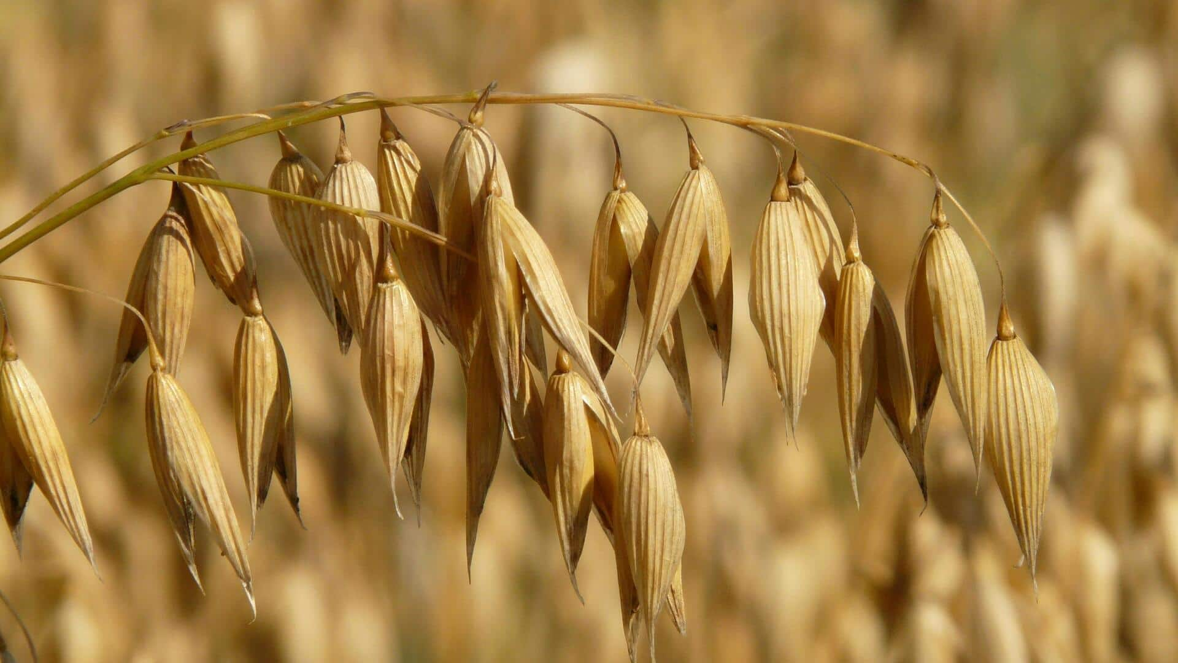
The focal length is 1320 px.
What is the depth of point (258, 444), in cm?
11.3
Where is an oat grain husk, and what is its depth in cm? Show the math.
Pixel: (1019, 432)
Opposite edges: (1005, 304), (1033, 578)
Size in the image = √((1033 - 1005)² + (578 - 304)²) = 275 px
True size ≈ 2.4 cm
Distance = focal length · true size / size in the image = 1320 · 2.4 / 275 = 11.5 cm
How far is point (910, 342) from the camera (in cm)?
11.8
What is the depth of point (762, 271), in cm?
11.4
